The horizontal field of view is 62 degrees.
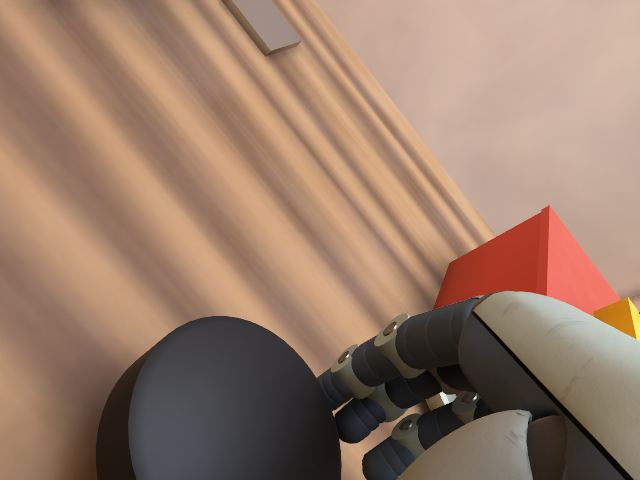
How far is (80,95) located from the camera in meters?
0.22

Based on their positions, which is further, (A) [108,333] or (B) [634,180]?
(B) [634,180]

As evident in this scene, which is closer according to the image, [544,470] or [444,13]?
[544,470]

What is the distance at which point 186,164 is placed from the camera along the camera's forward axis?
0.25 meters

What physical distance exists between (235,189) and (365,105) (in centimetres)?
20.5

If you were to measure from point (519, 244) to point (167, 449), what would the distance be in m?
0.27

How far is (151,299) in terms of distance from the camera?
0.649 feet

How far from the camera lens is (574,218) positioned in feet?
5.16

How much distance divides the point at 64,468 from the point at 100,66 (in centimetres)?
17.0

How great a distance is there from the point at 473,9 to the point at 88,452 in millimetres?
1521

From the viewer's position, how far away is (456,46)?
1486mm

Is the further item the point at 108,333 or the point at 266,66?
the point at 266,66

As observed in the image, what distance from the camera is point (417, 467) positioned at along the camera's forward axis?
0.264 ft

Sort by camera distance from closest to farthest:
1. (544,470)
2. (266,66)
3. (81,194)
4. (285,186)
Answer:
1. (544,470)
2. (81,194)
3. (285,186)
4. (266,66)

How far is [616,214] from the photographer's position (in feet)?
5.00

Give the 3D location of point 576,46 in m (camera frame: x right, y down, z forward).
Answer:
(0.662, -0.500, 1.381)

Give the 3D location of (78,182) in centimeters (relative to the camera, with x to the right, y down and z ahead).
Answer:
(-9.1, -2.2, 20.1)

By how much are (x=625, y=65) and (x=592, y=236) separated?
1.589 ft

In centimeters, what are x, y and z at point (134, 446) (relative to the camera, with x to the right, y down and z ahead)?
(-4.1, 4.5, 11.7)

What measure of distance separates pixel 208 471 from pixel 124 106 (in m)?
0.17

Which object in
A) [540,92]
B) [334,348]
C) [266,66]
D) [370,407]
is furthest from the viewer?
[540,92]

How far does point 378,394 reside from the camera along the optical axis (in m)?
0.17

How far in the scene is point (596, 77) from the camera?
1395mm
